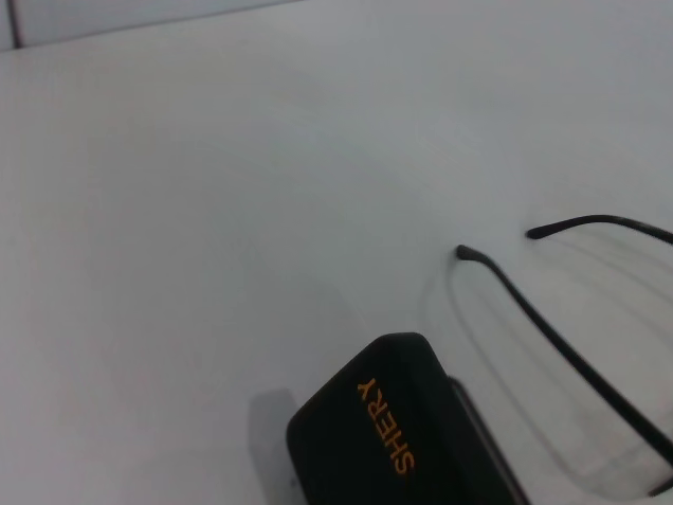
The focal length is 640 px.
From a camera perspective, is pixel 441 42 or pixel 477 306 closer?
pixel 477 306

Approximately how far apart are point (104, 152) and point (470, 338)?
0.764 ft

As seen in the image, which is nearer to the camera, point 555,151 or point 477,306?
point 477,306

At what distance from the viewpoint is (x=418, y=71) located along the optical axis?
17.88 inches

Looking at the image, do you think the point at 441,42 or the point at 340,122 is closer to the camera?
the point at 340,122

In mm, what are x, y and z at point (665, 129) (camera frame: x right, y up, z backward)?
(235, 88, -469)

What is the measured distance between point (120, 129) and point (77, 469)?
0.663 feet

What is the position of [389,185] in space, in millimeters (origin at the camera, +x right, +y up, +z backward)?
(33, 41, -397)

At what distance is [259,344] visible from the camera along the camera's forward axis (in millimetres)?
323

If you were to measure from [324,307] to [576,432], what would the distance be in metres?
0.140

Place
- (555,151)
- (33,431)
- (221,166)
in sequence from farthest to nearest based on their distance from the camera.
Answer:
(555,151) > (221,166) > (33,431)

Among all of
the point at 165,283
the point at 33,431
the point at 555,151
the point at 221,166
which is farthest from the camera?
the point at 555,151

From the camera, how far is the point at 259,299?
1.107 ft

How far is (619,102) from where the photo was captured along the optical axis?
0.476 metres

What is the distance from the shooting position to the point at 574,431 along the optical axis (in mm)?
324

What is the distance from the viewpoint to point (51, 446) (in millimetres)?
278

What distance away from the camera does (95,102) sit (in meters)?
0.398

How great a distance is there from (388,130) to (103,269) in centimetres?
19.9

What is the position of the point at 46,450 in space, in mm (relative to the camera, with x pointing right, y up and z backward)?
(-124, -85, -276)

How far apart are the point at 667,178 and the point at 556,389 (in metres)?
0.195

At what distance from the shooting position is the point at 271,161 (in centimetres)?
39.1

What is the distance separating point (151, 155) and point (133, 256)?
0.073 metres

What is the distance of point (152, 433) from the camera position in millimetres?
288
